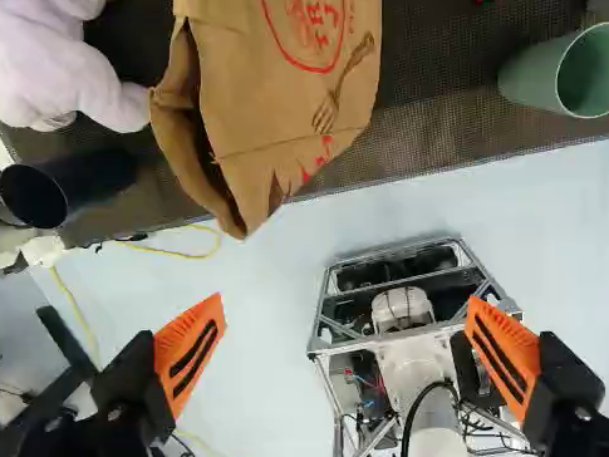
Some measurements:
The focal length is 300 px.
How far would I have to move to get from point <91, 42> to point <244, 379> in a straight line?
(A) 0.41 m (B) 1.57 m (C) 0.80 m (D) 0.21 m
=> (B) 1.57 m
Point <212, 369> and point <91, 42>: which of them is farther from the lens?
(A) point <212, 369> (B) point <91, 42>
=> (A) point <212, 369>
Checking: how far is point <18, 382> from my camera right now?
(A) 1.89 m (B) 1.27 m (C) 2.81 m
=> (A) 1.89 m
